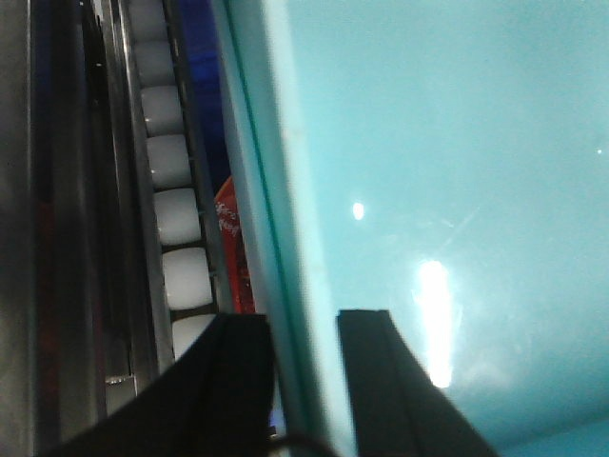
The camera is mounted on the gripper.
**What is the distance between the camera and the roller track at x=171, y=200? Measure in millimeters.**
266

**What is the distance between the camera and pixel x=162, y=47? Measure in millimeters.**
306

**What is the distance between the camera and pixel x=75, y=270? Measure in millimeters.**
261

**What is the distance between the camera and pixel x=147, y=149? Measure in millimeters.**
276

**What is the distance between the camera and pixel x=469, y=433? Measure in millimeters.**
69

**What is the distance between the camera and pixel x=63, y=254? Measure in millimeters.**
257

